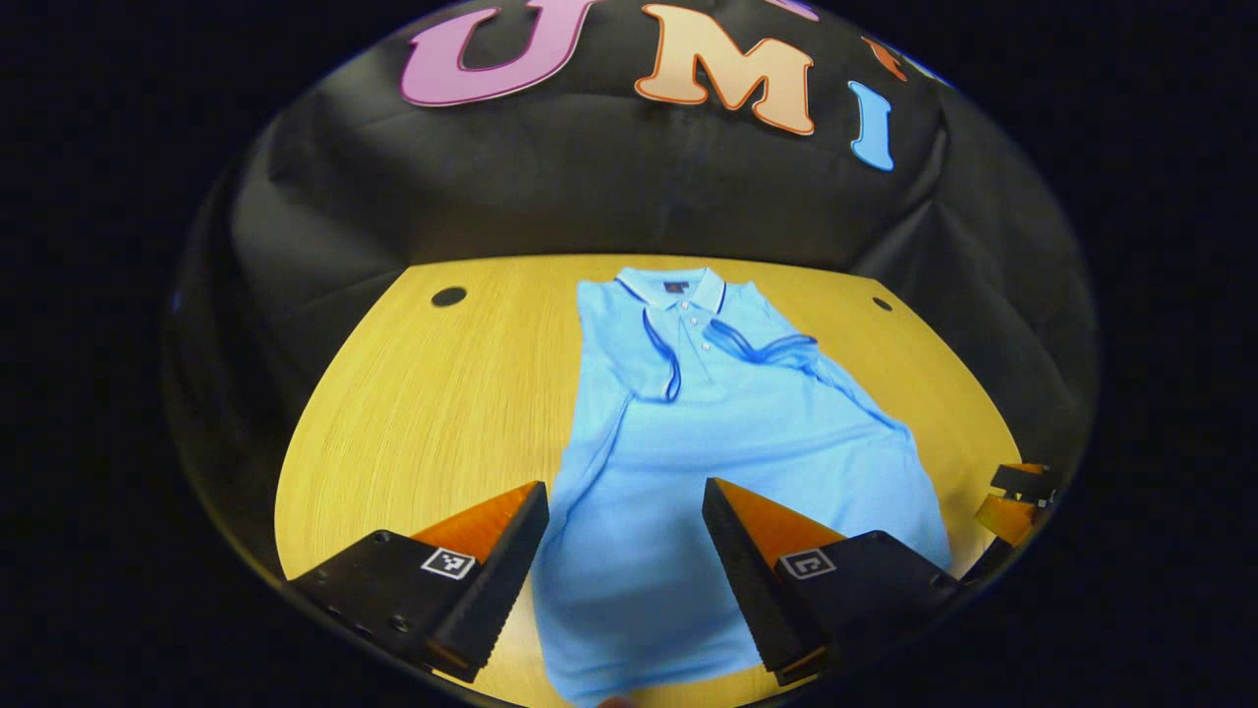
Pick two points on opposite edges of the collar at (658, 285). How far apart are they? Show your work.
Actual span ≈ 14.3 cm
Endpoints: (621, 283), (725, 291)
Apparent span = √((725 − 621)² + (291 − 283)²) = 104 px
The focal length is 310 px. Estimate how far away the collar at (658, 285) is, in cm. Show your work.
Distance from the camera = focal length × actual span ÷ apparent span = 310 × 14.3 ÷ 104 = 42.6 cm
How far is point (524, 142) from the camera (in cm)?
32.5
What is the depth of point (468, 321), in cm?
33.5
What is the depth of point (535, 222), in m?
0.433
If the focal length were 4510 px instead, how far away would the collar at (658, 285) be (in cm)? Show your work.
Distance from the camera = focal length × actual span ÷ apparent span = 4510 × 14.3 ÷ 104 = 620.1 cm
